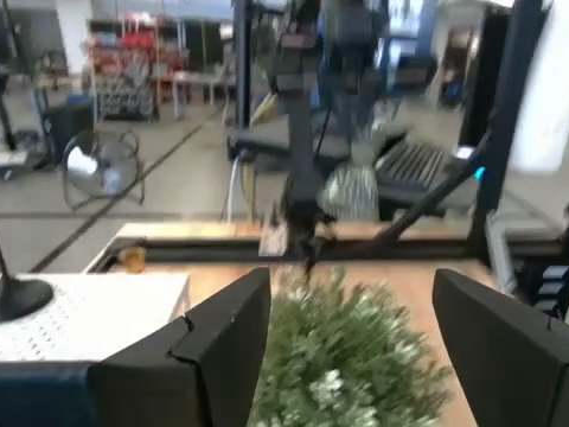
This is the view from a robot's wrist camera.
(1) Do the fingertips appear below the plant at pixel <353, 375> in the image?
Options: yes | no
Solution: no
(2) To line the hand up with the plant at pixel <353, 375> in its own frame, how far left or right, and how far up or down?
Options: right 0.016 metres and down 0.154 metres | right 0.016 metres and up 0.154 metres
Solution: right 0.016 metres and down 0.154 metres
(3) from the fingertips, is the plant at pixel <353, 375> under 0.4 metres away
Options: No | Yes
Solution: Yes
